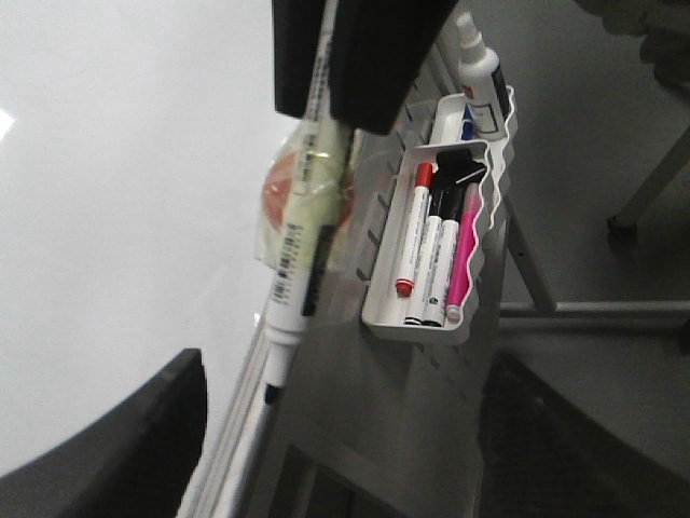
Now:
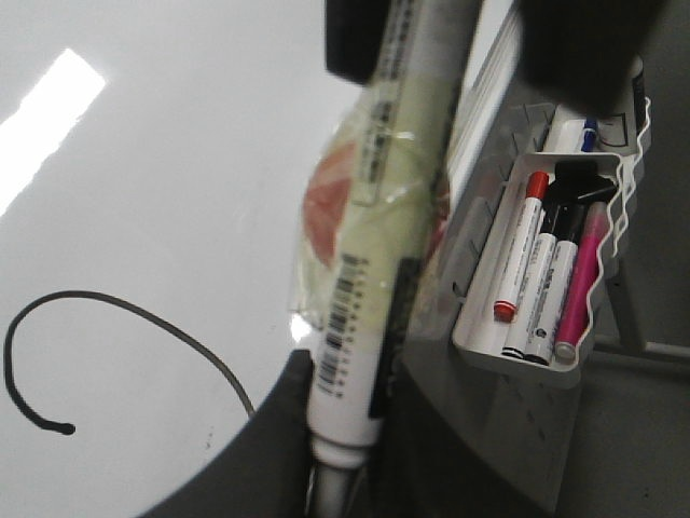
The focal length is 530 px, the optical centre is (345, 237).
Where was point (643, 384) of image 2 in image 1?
[559, 342]
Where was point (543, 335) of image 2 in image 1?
[436, 302]
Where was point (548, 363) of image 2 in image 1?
[441, 325]
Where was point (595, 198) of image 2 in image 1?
[470, 180]
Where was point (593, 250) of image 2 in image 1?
[470, 225]
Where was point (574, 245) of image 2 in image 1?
[455, 223]
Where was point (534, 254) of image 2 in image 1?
[424, 235]
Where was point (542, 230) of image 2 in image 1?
[430, 213]
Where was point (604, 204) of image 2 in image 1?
[476, 185]
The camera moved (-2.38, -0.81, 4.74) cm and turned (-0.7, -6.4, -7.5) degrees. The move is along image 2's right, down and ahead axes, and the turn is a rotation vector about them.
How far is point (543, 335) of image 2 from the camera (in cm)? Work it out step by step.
Match in image 1: (436, 302)
Lens distortion: small
Corrected for the turn = (436, 302) rotated by (0.7, 6.4, 7.5) degrees = (489, 313)
Disparity in x = 489 − 543 = -54 px
Pixels from centre = 489 − 345 = 144 px
Depth = (focal length × move right − pixels from centre × move ahead) ÷ disparity = (530 × (-2.38) − 144 × 4.74) ÷ (-54) = (-1261.4 − 682.56) ÷ (-54) = -1943.96 ÷ (-54) = 36.0 cm
